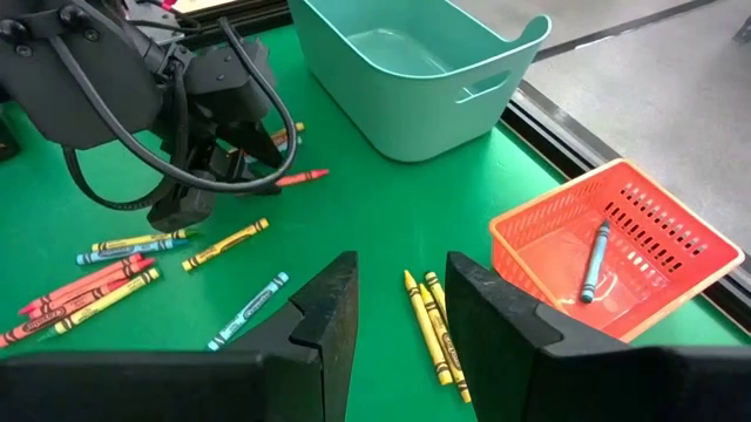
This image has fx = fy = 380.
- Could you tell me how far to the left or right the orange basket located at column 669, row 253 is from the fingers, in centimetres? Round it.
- 24 centimetres to the right or so.
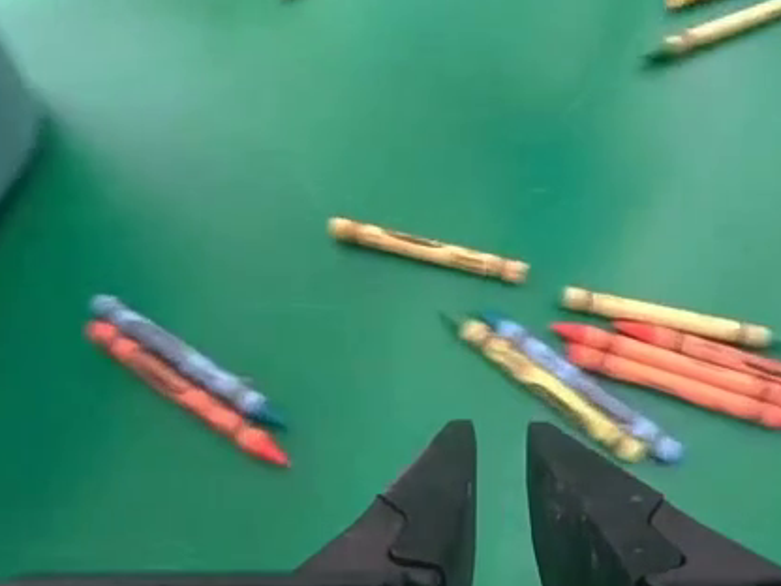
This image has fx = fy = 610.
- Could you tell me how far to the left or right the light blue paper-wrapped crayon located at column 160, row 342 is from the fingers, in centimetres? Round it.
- 12 centimetres to the left or so.
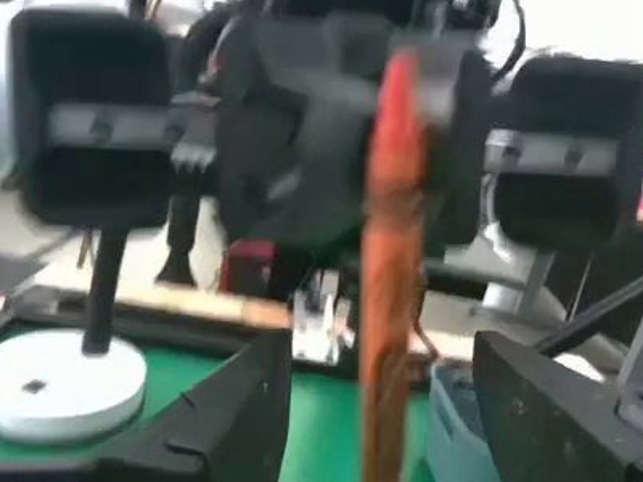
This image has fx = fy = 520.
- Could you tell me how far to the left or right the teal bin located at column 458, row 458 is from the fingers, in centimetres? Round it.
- 8 centimetres to the right or so.
